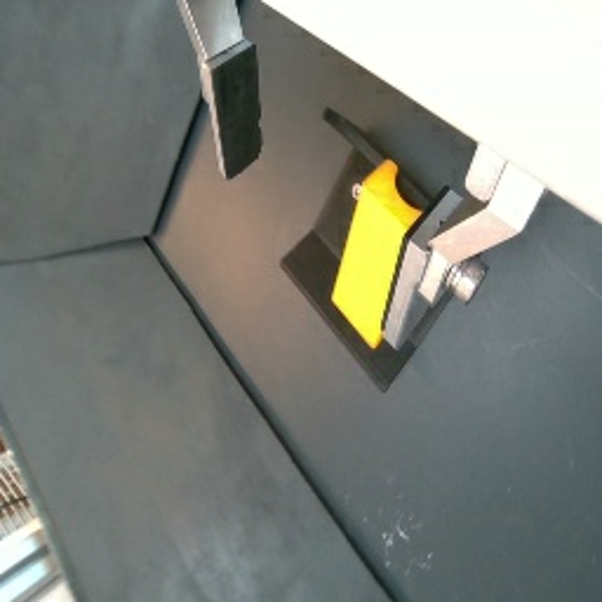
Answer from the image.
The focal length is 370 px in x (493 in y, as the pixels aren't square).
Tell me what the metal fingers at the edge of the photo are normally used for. They are normally used for gripping and holding objects.
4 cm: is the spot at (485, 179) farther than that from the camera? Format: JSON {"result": true}
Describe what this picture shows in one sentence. A yellow block with a curved notch sits beside a metal gripper finger over a dark base, surrounded by dark grey panels, with another gripper finger at the top.
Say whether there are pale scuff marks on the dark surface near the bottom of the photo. Yes, there are pale scuff marks on the dark surface there.
